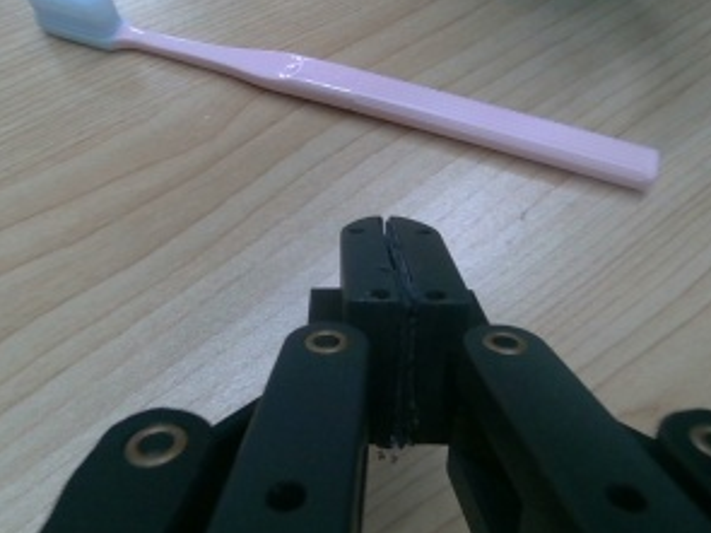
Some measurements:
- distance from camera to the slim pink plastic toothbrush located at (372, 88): 0.150 m
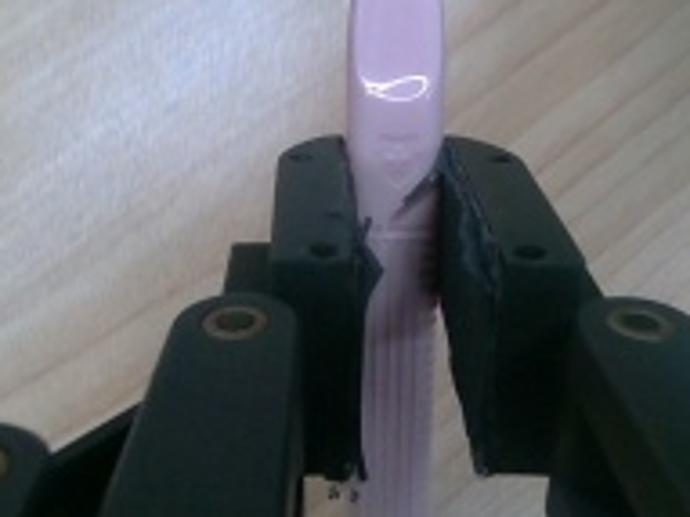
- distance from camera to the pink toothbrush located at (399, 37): 0.088 m
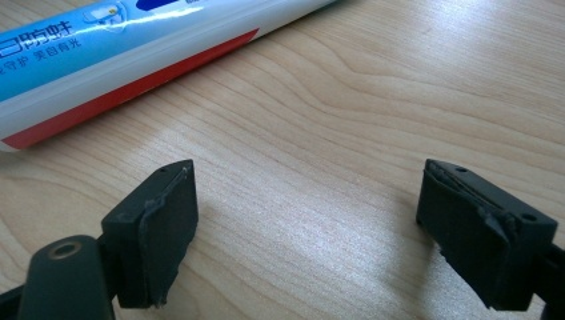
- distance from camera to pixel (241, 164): 0.115 m
